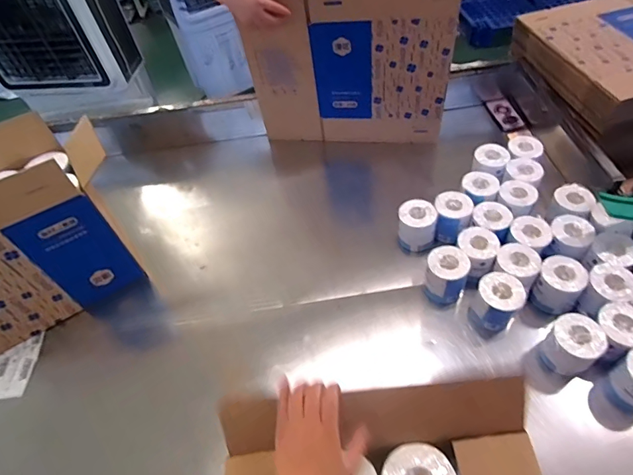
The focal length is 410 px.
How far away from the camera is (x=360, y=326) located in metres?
1.025

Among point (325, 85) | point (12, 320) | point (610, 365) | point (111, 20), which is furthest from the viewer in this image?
point (111, 20)

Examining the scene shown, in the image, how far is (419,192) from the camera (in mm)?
1471

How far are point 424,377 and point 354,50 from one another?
0.920 metres

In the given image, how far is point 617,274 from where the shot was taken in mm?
917

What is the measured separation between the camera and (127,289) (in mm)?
1167

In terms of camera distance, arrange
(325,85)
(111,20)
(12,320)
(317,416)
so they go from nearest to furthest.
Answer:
(317,416) → (12,320) → (325,85) → (111,20)

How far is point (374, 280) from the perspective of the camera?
113.5 cm

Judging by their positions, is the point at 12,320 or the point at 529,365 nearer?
the point at 529,365

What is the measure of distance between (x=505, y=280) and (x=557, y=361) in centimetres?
20.4

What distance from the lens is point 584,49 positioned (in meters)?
1.292

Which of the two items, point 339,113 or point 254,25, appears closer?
point 254,25

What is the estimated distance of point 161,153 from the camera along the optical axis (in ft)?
5.380

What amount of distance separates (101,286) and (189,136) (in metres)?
0.703

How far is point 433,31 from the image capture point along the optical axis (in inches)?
44.28

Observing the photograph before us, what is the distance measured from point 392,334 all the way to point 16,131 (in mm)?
1014

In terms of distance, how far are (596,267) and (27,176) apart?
1.277m

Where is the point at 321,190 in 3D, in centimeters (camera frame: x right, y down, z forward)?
(2.4, -19.2, 167.3)

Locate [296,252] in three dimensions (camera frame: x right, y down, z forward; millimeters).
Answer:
(-56, 44, 1207)

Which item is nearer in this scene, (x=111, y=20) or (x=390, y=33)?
(x=390, y=33)

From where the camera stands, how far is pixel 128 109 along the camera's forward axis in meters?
2.493

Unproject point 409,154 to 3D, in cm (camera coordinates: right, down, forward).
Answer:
(33.2, -29.3, 145.0)

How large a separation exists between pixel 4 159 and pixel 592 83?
1609 millimetres
